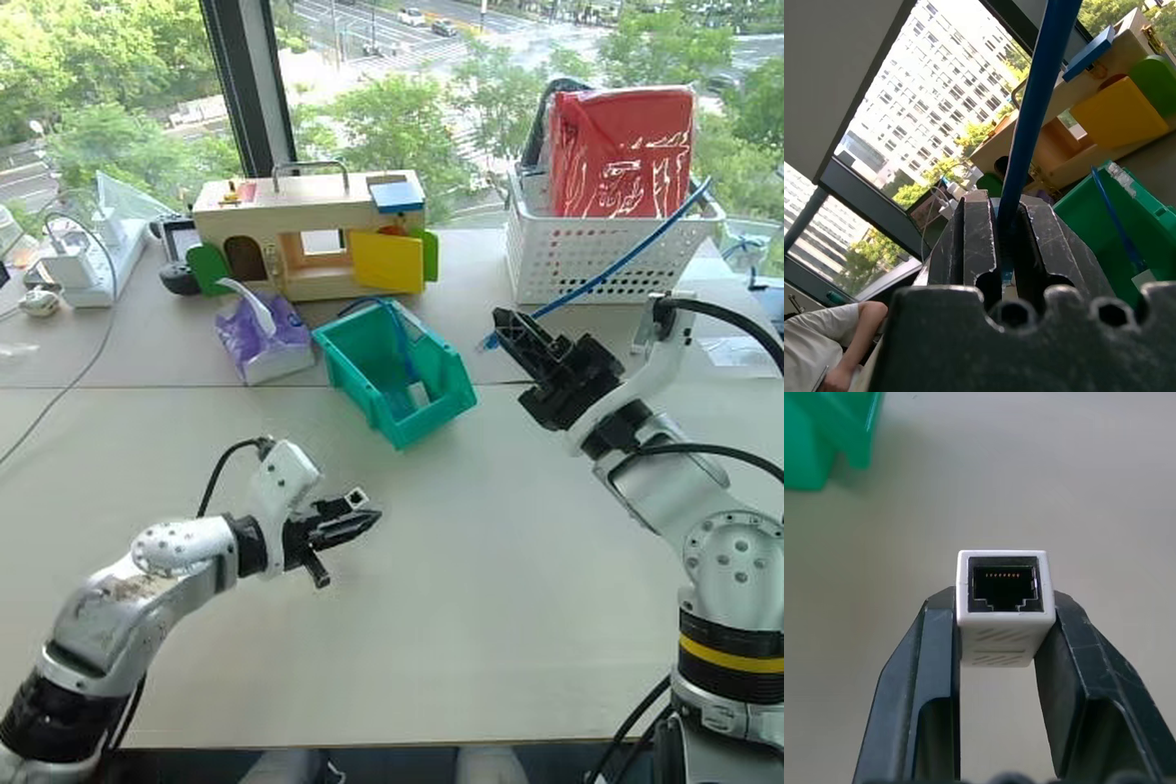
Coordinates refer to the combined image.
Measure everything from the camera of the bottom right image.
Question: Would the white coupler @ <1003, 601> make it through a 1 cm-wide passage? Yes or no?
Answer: no

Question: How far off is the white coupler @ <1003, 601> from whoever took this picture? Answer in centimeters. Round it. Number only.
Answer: 8

